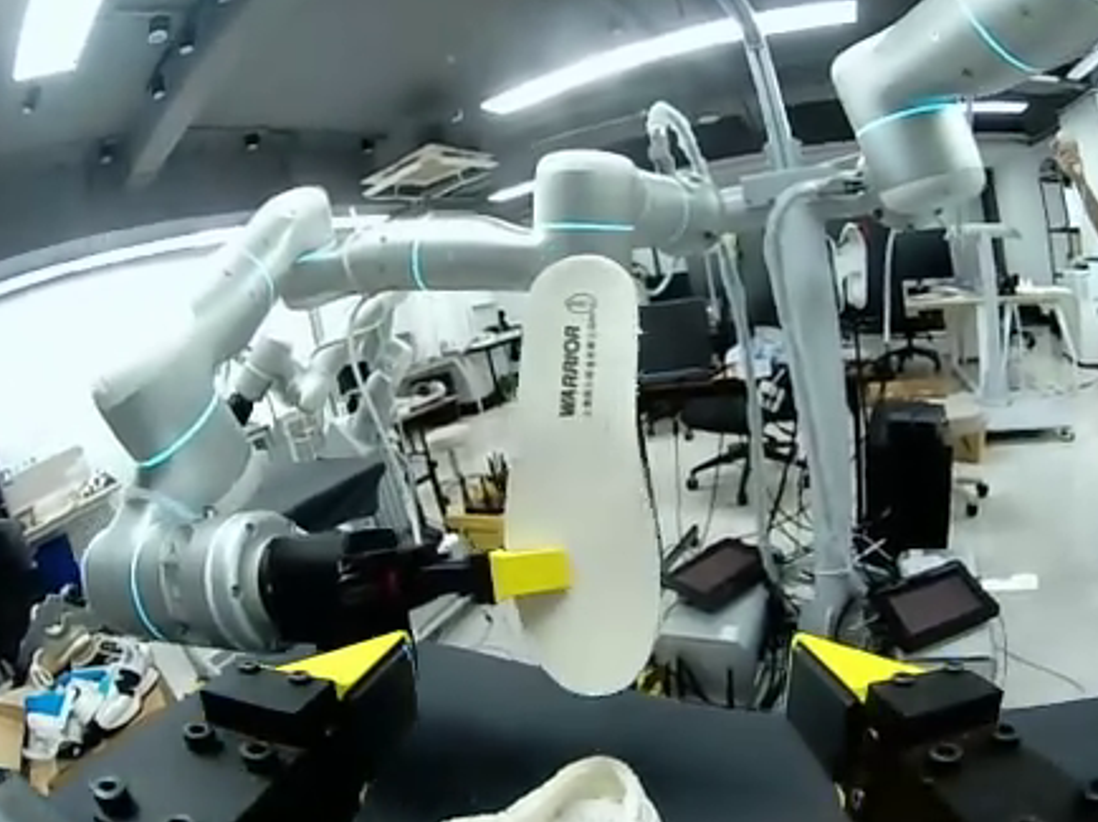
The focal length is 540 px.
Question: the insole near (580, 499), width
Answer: 0.071 meters

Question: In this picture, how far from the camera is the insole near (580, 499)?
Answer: 0.286 meters

